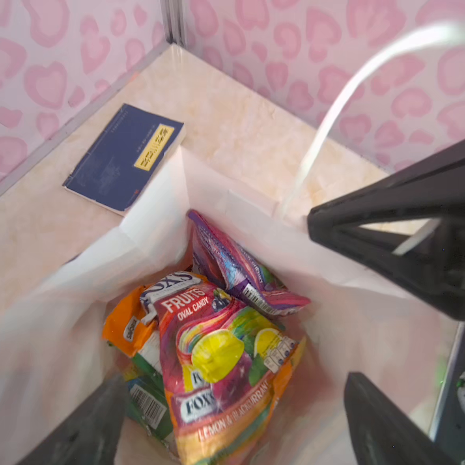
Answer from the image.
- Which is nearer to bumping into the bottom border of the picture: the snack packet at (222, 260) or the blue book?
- the snack packet
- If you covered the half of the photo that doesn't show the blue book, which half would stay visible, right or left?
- left
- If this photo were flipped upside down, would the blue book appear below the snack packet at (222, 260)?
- yes
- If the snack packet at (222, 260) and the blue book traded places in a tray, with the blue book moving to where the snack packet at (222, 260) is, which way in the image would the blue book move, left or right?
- right
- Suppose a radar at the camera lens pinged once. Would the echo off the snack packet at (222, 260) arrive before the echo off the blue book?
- yes
